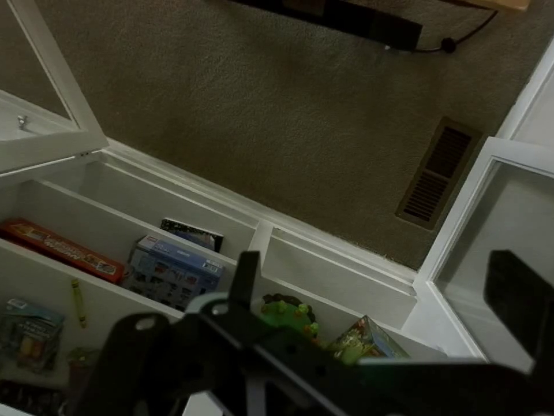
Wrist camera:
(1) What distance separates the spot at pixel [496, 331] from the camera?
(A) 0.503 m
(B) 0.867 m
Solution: B
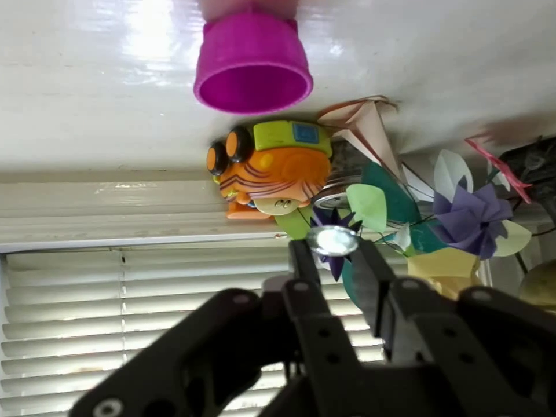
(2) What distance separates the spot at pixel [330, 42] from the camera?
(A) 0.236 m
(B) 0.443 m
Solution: A
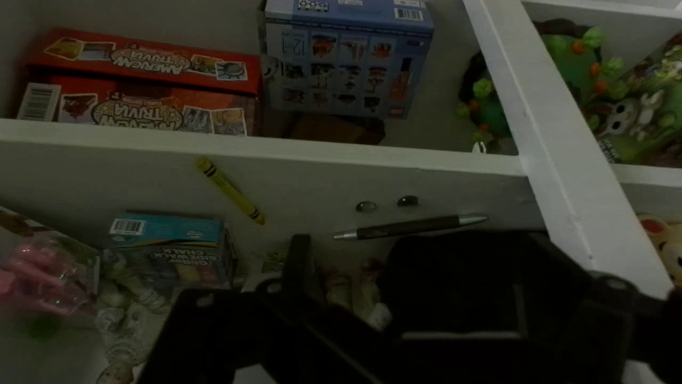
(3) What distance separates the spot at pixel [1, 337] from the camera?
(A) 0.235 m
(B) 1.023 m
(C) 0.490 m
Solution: C
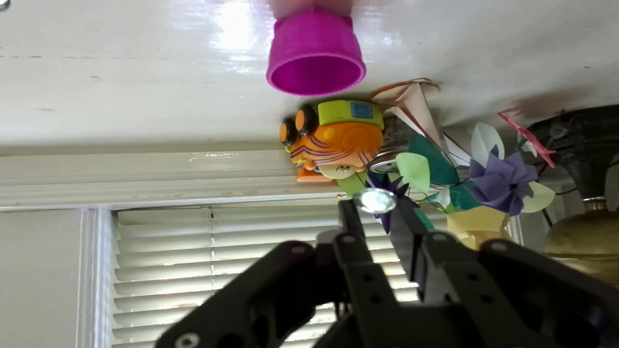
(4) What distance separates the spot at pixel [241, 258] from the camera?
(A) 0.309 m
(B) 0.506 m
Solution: B
